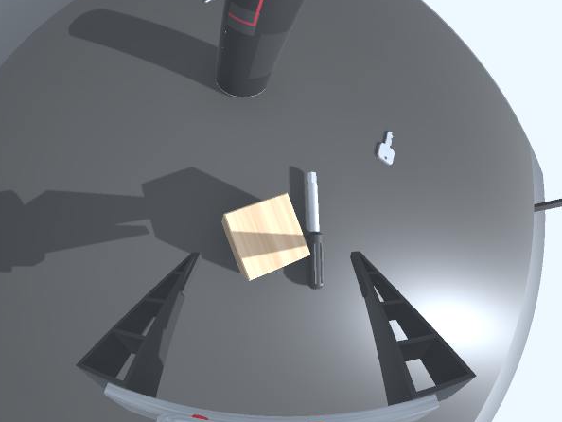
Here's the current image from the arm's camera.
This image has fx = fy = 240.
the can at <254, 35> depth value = 13 cm
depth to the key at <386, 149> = 24 cm
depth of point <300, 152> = 21 cm
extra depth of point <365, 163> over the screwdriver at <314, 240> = 5 cm
